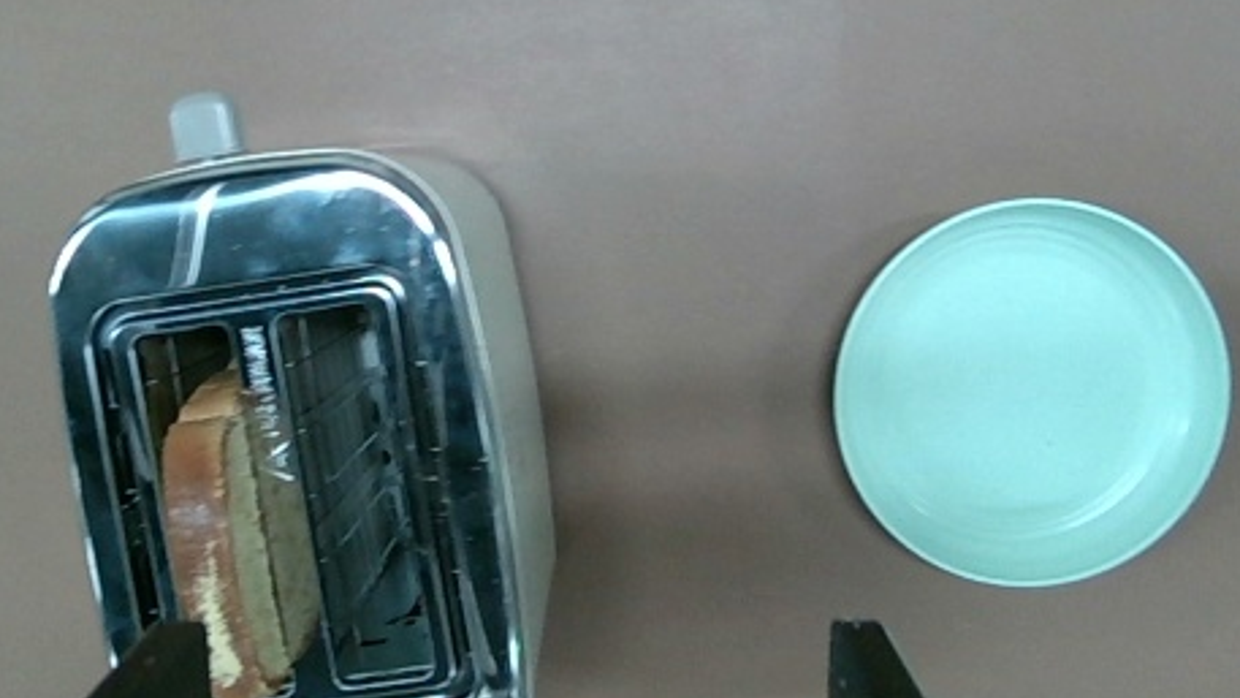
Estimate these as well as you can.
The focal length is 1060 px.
Input: If this photo were rotated 180 degrees, would the toaster end up left of centre?
A: no
B: yes
Output: A
Input: Which way should the camera pan to push the toaster out of the frame as quickly as possible: right or left?
A: right
B: left
Output: A
